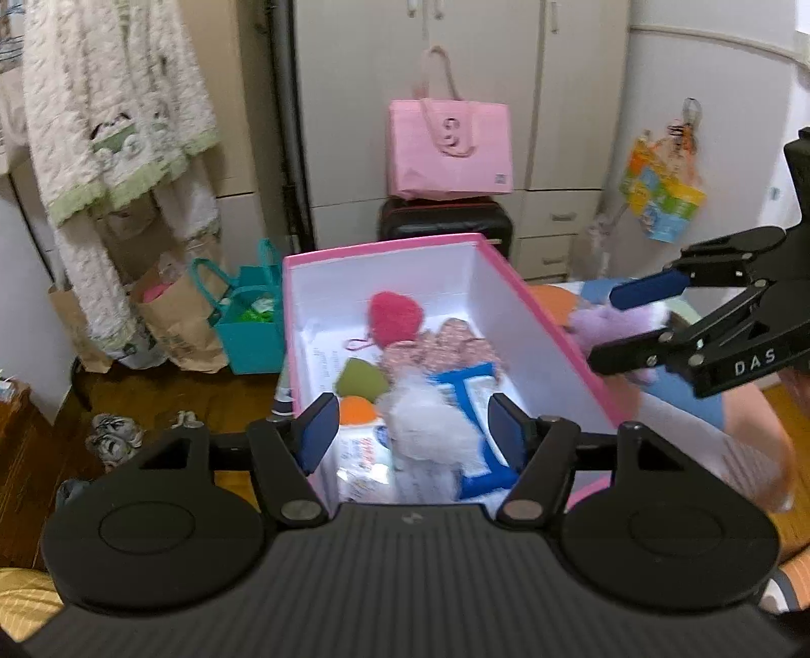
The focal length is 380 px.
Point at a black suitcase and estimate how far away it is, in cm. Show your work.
Position in the image: (417, 218)
Opposite edges: (380, 211), (512, 229)
Size in the image = √((512 - 380)² + (229 - 211)²) = 133 px
Actual size ≈ 36.2 cm
Distance = focal length · actual size / size in the image = 380 · 36.2 / 133 = 103.4 cm
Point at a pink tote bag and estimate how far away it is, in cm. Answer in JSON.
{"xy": [448, 149], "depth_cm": 90.5}
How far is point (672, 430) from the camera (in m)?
0.320
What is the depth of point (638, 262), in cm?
110.8
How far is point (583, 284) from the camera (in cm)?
51.8
